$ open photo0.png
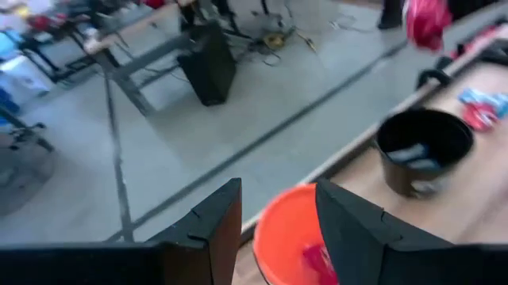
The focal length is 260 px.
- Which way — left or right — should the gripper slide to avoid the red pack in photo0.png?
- Left
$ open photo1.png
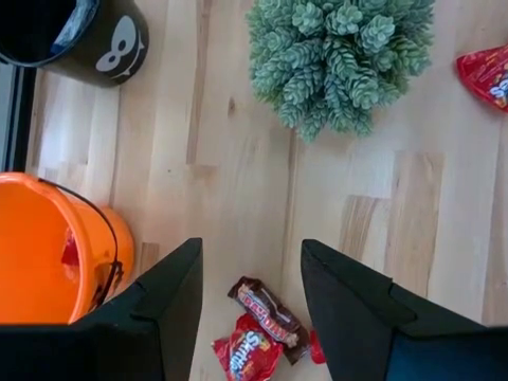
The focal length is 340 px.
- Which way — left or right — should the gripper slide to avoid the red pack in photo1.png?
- Left
